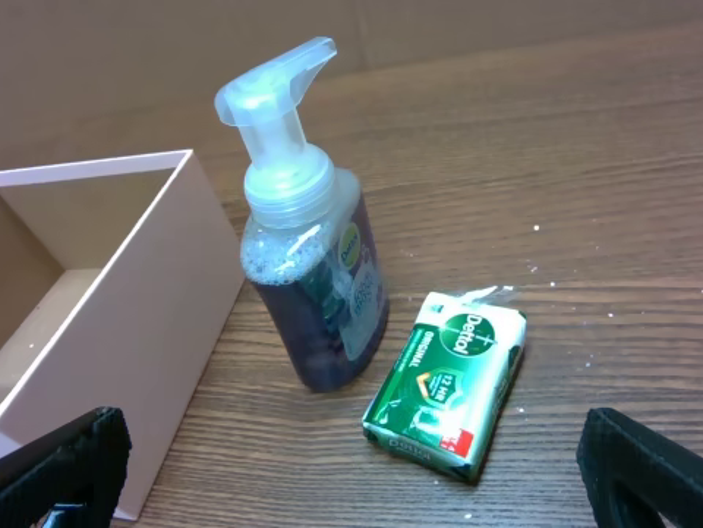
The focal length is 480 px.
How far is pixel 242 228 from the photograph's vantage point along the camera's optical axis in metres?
0.40

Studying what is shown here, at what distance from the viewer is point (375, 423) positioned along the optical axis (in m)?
0.23

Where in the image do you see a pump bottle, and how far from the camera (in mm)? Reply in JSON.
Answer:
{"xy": [305, 250], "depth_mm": 212}

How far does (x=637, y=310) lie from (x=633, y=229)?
0.07 meters

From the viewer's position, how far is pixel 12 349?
354 millimetres

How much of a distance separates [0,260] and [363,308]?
0.967 feet

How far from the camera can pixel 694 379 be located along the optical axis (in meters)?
0.23

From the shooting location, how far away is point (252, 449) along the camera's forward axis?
0.26 meters

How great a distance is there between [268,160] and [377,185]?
0.21 m

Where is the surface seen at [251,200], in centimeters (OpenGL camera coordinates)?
(-4.5, 2.9, -21.4)

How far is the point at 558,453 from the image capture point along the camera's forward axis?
0.724 ft

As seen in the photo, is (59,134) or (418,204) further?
(59,134)

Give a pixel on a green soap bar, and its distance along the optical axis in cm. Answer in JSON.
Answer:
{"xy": [453, 383], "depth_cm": 22.7}

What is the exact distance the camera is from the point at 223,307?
1.072ft

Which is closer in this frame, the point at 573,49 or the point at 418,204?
the point at 418,204

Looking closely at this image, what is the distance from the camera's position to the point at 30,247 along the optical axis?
0.38 meters

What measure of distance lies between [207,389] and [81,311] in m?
0.10

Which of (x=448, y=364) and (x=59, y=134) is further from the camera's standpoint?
(x=59, y=134)

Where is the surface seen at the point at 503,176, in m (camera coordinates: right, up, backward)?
(0.121, 0.069, -0.379)
